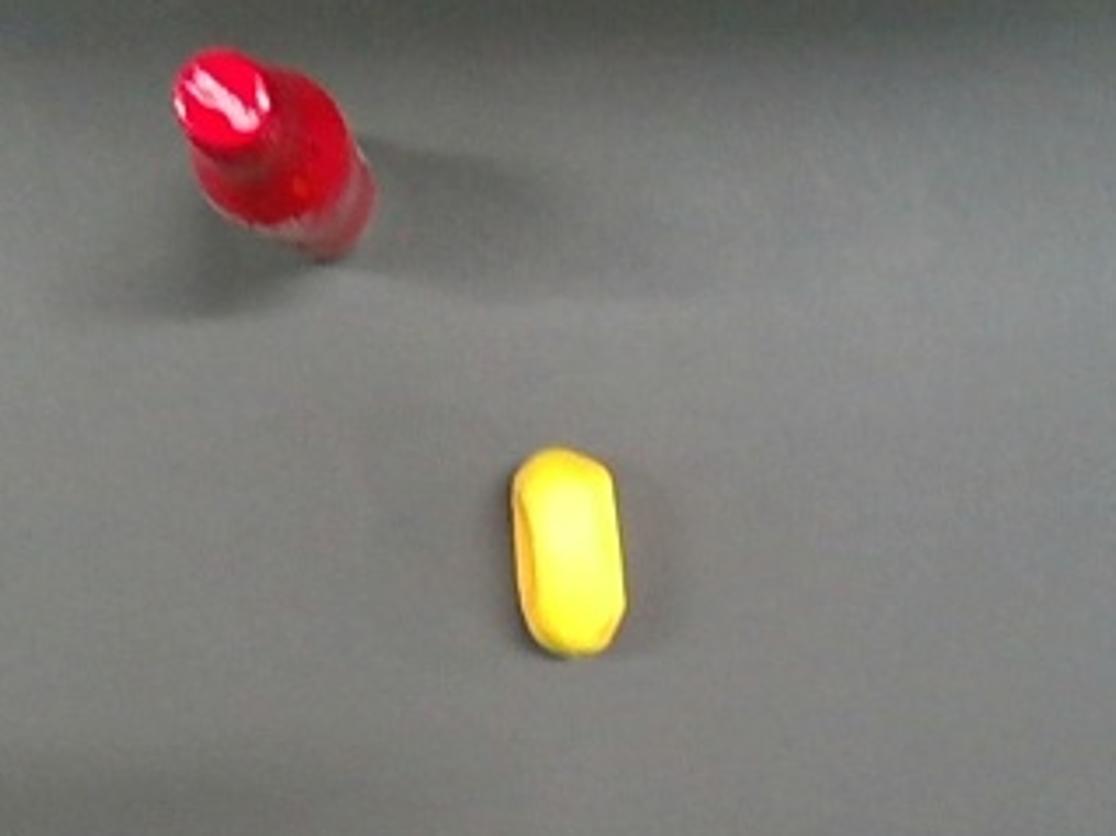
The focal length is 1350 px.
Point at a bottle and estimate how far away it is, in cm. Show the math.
Position in the image: (281, 166)
Edge pixels: (236, 222), (307, 81)
Size in the image = √((307 - 236)² + (222 - 81)²) = 158 px
Actual size ≈ 4.8 cm
Depth = focal length × actual size / size in the image = 1350 × 4.8 / 158 = 41.0 cm
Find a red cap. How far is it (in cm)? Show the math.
Position in the image: (225, 113)
Edge pixels: (222, 50), (222, 155)
Size in the image = 155 - 50 = 105 px
Actual size ≈ 2.8 cm
Depth = focal length × actual size / size in the image = 1350 × 2.8 / 105 = 36.0 cm
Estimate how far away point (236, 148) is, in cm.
37.0
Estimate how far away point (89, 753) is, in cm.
58.0
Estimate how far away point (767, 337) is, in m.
0.554
